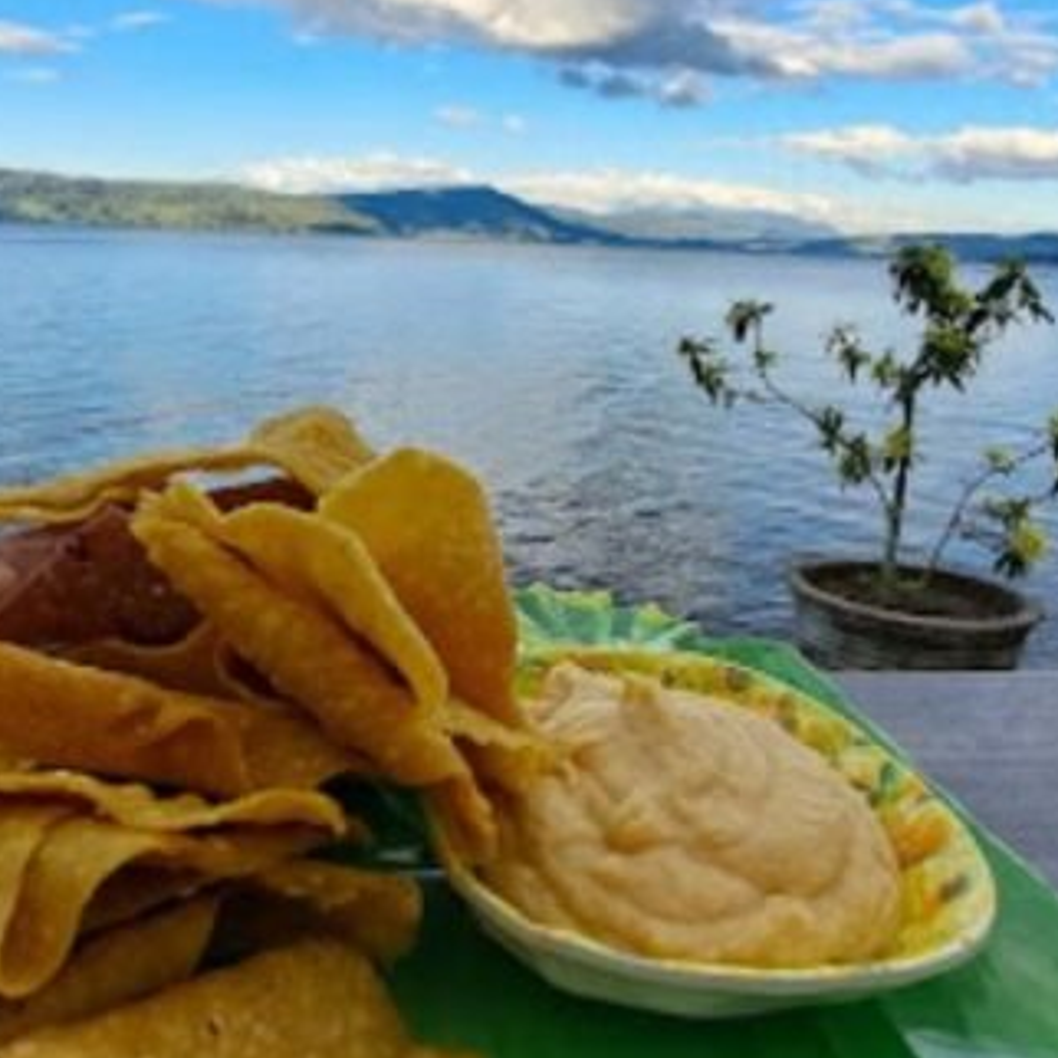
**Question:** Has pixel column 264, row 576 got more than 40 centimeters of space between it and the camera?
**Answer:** No

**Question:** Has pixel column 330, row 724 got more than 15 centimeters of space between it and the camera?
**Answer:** Yes

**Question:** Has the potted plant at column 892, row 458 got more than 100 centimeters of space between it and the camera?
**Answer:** Yes

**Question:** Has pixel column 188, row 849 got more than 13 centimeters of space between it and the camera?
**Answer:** Yes

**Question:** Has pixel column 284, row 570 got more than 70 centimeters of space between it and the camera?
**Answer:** No

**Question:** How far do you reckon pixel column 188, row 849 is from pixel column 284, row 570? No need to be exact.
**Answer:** It's about 6 centimeters.

